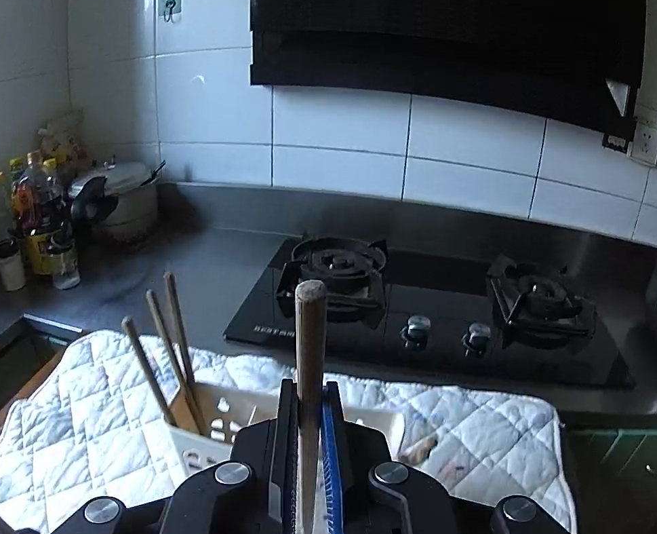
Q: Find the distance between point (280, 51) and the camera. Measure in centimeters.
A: That's 84.4 centimeters.
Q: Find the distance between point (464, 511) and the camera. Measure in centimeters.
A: That's 7.1 centimeters.
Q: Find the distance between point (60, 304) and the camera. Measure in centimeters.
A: That's 72.9 centimeters.
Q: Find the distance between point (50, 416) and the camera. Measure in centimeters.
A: That's 43.3 centimeters.
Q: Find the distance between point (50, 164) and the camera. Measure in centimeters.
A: That's 80.6 centimeters.
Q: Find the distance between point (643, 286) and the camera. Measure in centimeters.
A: That's 91.8 centimeters.
